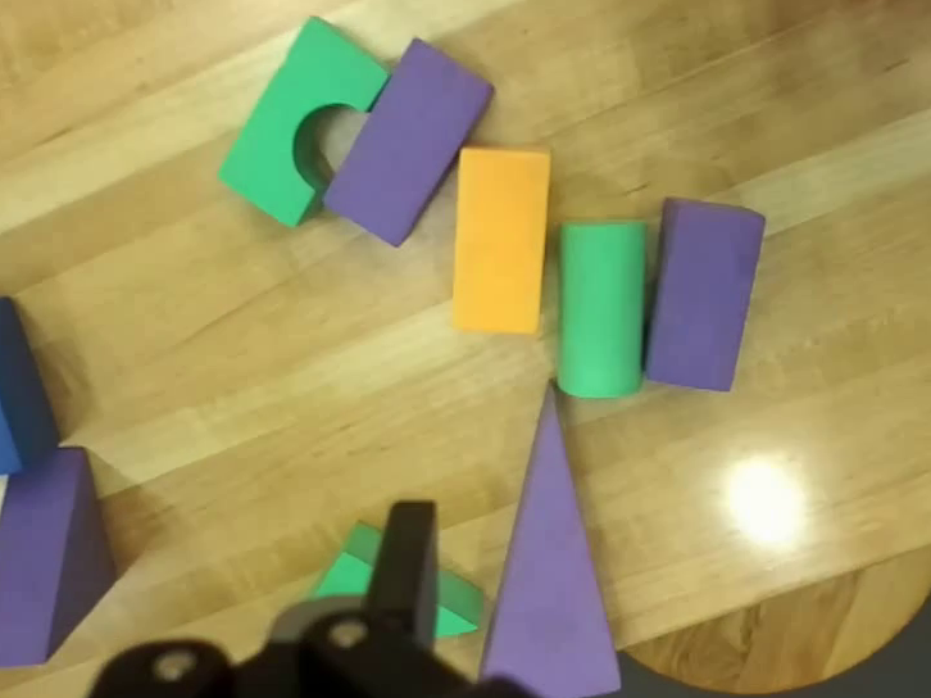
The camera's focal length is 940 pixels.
Q: For a 7cm opening, is the orange block at (504, 172) narrow enough? (yes/no)
A: yes
Q: Longest side of the orange block at (504, 172) — how long? Report lengths in cm. Leave out the unit.
A: 7.3
Q: For the purple block at (436, 95), is its width over 2cm? (yes/no)
A: yes
